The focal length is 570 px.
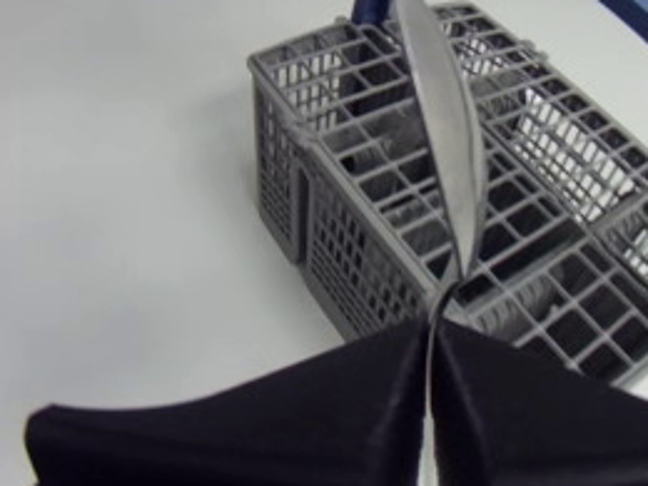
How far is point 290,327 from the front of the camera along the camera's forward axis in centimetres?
31.7

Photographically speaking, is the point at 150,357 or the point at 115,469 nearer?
the point at 115,469

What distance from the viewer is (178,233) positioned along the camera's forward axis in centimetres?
34.9

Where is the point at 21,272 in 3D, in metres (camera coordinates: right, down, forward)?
(-0.193, 0.023, 0.323)

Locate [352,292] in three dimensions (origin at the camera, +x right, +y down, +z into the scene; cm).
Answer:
(1.3, 2.4, 27.2)

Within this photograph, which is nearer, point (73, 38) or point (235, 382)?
point (235, 382)

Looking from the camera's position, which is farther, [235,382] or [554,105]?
[235,382]

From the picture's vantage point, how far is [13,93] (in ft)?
1.370

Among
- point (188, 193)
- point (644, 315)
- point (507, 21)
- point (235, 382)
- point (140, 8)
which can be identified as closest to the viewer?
point (644, 315)

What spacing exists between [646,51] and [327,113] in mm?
473

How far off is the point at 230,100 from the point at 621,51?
409 millimetres

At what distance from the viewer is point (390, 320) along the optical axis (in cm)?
24.5

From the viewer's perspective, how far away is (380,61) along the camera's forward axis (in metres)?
0.266

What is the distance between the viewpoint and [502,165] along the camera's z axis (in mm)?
237

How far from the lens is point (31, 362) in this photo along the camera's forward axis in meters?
0.290

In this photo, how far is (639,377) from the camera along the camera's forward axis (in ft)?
0.578

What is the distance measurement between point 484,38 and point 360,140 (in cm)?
11.0

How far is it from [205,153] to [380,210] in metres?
0.210

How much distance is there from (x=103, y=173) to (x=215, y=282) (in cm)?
12.2

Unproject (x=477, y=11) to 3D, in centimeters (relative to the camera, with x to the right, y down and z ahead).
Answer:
(8.8, -13.8, 30.9)

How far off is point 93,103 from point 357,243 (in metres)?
0.285

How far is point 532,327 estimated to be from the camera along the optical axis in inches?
7.52

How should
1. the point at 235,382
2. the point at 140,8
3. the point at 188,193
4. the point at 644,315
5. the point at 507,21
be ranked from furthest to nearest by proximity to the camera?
the point at 507,21
the point at 140,8
the point at 188,193
the point at 235,382
the point at 644,315
